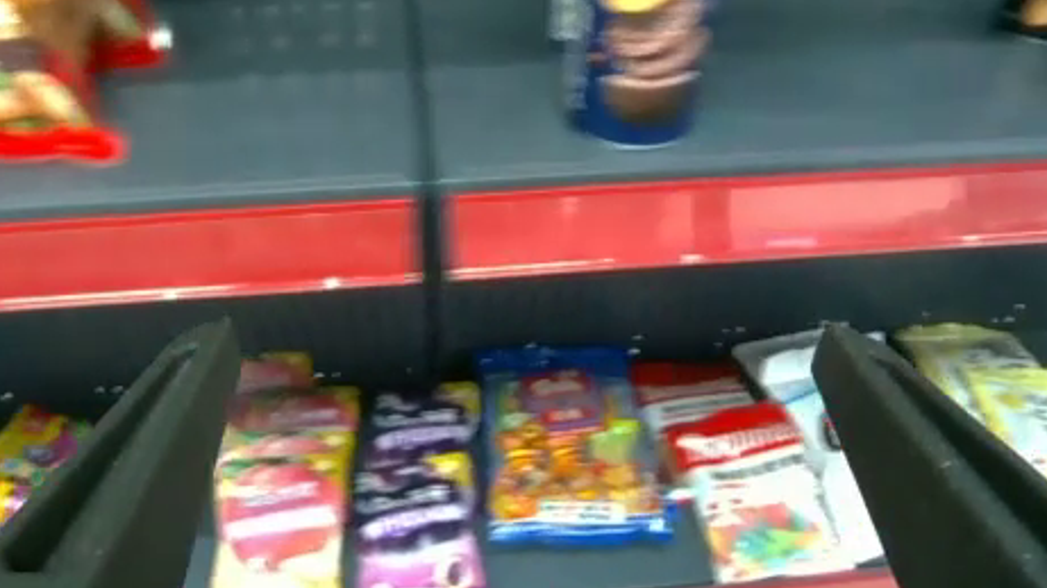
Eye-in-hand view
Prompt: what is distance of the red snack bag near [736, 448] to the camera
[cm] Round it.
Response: 73 centimetres

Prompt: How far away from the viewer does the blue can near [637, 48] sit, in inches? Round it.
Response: 14 inches

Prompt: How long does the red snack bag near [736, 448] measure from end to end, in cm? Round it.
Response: 17 centimetres

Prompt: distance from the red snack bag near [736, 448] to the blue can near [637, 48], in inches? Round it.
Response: 19 inches

